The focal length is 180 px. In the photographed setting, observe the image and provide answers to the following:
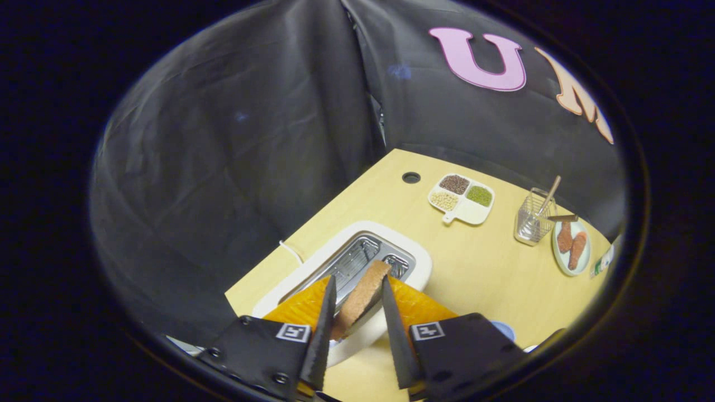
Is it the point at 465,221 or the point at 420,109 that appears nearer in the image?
the point at 465,221

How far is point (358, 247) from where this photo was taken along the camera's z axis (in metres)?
0.208

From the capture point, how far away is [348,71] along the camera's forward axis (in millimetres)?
485

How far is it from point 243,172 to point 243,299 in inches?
14.95

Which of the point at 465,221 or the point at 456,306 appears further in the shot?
the point at 465,221

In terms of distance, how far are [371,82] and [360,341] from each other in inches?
32.24

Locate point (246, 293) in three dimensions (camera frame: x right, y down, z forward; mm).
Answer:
(-265, 223, 312)

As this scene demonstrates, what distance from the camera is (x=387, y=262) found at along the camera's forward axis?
18.6cm

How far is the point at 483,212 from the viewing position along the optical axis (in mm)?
361

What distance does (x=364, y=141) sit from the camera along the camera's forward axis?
67.8 cm

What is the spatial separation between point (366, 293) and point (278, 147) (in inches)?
20.00

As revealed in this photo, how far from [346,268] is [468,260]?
257mm

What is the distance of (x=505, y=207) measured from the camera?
0.371 metres

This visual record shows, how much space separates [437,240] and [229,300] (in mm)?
510

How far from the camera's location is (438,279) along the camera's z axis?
29.5cm

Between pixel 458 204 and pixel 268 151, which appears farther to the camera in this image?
pixel 268 151

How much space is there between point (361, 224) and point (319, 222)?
10.29 inches

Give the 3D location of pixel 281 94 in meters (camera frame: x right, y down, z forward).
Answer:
(-0.236, -0.378, 0.390)

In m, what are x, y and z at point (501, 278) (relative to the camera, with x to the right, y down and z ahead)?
(0.273, 0.160, 0.256)

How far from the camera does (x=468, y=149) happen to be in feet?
1.871

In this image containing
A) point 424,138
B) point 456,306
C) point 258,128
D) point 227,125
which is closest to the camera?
point 456,306

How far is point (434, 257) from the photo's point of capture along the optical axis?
0.331 m

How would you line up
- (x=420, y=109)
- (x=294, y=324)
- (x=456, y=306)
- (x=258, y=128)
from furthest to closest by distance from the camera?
(x=420, y=109) → (x=258, y=128) → (x=456, y=306) → (x=294, y=324)
